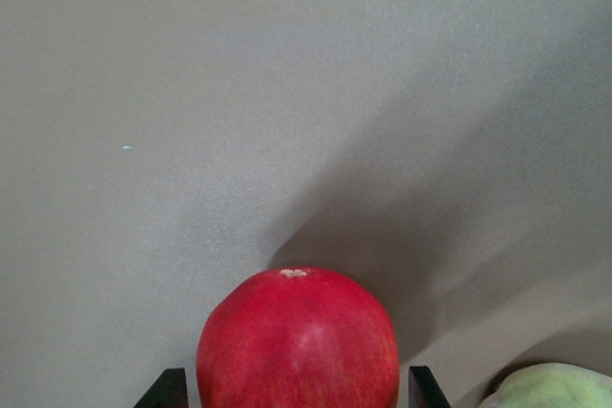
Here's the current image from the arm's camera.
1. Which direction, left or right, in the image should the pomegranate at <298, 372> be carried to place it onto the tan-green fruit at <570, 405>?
right
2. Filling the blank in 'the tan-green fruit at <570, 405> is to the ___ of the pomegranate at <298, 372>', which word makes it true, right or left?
right
